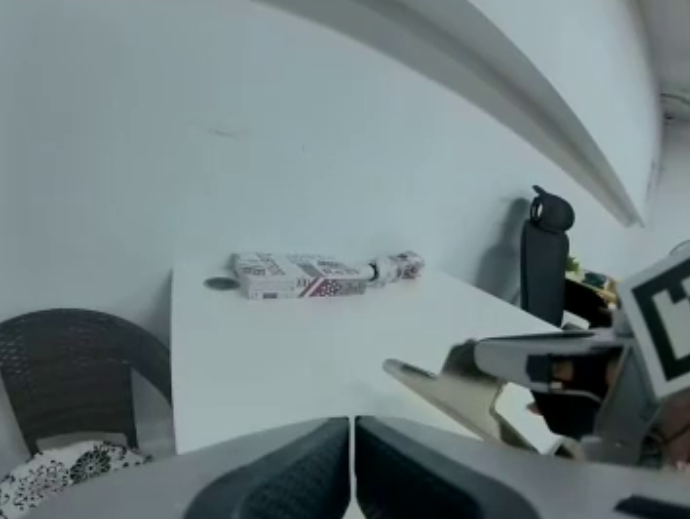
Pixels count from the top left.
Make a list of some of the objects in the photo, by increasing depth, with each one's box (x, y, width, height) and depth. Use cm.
1. white patterned box: [232, 252, 140, 48], 53.2 cm
2. black office chair: [520, 185, 90, 143], 113.2 cm

